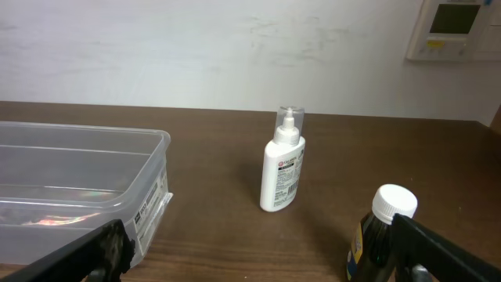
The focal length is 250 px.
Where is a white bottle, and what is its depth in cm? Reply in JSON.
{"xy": [284, 150], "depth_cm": 29.0}
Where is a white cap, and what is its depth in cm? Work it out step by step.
Position in the image: (395, 200)
Edge pixels: (385, 223), (403, 187)
Size in the image = √((403 − 385)² + (223 − 187)²) = 40 px
True size ≈ 3.4 cm
Depth = focal length × true size ÷ size in the image = 250 × 3.4 ÷ 40 = 21.2 cm
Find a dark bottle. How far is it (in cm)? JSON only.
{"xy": [371, 259], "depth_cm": 21.9}
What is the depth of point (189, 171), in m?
0.404
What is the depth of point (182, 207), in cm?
33.6
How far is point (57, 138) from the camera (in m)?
0.316
